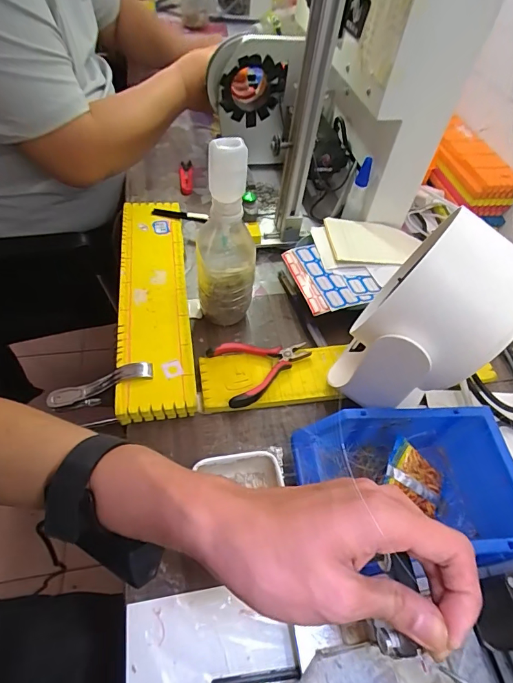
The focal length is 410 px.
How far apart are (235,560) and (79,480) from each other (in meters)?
0.10

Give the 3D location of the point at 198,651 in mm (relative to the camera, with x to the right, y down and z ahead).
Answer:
(-44, 238, 311)

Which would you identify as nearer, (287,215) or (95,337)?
(287,215)

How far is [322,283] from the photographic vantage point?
20.36 inches

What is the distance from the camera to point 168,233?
0.58 meters

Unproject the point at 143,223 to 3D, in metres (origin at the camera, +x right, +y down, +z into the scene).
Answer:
(-0.162, -0.169, 0.582)

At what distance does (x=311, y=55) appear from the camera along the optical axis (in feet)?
1.30

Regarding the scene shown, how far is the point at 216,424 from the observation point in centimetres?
42.3

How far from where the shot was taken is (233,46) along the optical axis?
0.54 m

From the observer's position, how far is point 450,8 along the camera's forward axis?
0.38 metres

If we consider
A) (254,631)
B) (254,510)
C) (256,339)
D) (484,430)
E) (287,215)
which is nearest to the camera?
(254,510)

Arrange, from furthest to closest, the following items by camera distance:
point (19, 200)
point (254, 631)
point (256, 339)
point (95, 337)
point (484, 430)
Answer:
point (95, 337) > point (19, 200) > point (256, 339) > point (484, 430) > point (254, 631)

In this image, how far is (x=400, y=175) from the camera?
0.53m

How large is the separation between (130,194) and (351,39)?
0.40 meters

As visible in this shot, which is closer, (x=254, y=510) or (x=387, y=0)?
(x=254, y=510)

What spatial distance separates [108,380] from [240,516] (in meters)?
0.27

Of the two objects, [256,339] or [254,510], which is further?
[256,339]

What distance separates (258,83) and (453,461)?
0.59m

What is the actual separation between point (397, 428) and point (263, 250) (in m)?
0.33

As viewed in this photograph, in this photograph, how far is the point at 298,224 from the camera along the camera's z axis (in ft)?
1.87

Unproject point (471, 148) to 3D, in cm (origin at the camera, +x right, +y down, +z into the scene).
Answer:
(35.4, -31.9, 66.9)

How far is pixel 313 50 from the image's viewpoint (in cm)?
38.8

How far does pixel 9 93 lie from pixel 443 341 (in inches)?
21.19
